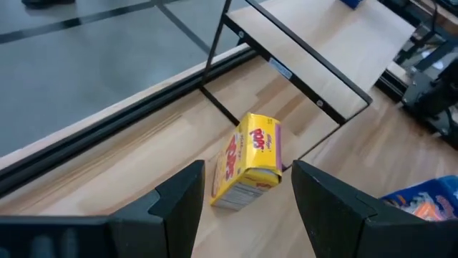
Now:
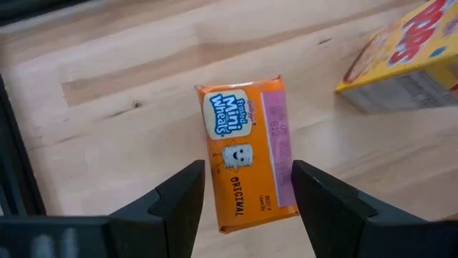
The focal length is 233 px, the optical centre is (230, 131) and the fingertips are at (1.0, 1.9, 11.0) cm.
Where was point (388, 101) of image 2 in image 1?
[240, 200]
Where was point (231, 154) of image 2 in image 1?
out of view
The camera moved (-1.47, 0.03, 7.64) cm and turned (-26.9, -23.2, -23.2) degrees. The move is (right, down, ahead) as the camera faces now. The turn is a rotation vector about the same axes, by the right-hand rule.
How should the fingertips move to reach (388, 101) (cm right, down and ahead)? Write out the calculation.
In image 1: (240, 200)
Lens distortion: small
Without the rotation = (240, 200) rotated by (26.9, 23.2, 23.2) degrees = (331, 110)
Parallax in x = 331 − 388 = -57 px
Pixels from centre = 331 − 230 = 101 px
Depth = (focal length × move right − pixels from centre × move ahead) / parallax = (233 × (-1.47) − 101 × 7.64) / (-57) = (-342.51 − 771.64) / (-57) = -1114.15 / (-57) = 19.5 cm
Right of the camera ≈ 13.4 cm
Down from the camera ≈ -2.5 cm
Offset = (right, down, depth) − fingertips = (13.4, -2.5, 19.5) − (1.0, 1.9, 11.0) = (12.4, -4.4, 8.5) cm
Between the fingers? no
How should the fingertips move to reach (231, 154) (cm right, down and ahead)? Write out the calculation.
In image 1: out of view, so can't triangulate
Depth by eye ≈ 10.6 cm
Right of the camera = (x − centre x) × depth / focal length = (231 − 230) × 10.6 / 233 = 0.0 cm
Down from the camera = (y − centre y) × depth / focal length = (154 − 131) × 10.6 / 233 = 1.0 cm
Offset = (right, down, depth) − fingertips = (0.0, 1.0, 10.6) − (1.0, 1.9, 11.0) = (-1.0, -0.9, -0.4) cm
Between the fingers? yes
